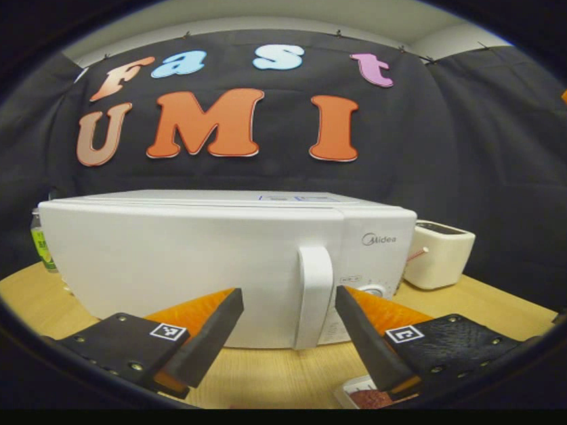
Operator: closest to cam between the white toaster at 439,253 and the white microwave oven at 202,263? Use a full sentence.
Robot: Between the white toaster at 439,253 and the white microwave oven at 202,263, the one that comes first in depth is the white microwave oven.
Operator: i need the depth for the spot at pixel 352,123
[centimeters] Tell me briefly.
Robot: The depth of the spot at pixel 352,123 is 66.6 cm.
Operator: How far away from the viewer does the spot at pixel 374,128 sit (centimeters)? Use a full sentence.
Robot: The camera is separated from the spot at pixel 374,128 by 67.4 cm.
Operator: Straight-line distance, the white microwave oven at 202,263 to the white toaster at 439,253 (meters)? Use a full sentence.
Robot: Going straight from the white microwave oven at 202,263 to the white toaster at 439,253 covers 0.371 m.
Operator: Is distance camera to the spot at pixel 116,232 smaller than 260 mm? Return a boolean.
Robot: true
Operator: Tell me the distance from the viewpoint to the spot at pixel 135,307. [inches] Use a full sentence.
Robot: The spot at pixel 135,307 appears at a camera distance of 6.9 in.
